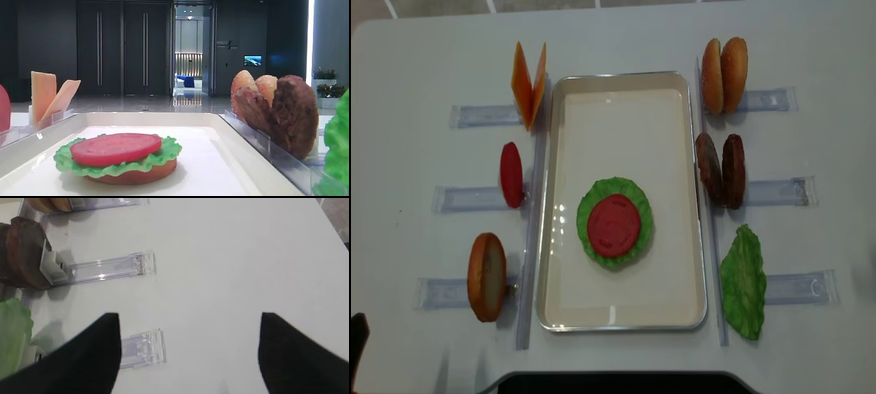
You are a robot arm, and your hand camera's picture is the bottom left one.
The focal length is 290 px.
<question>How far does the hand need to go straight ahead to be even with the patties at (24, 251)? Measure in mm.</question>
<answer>About 217 millimeters</answer>
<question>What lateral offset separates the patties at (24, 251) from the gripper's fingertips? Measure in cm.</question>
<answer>Left: 19.0 centimeters</answer>
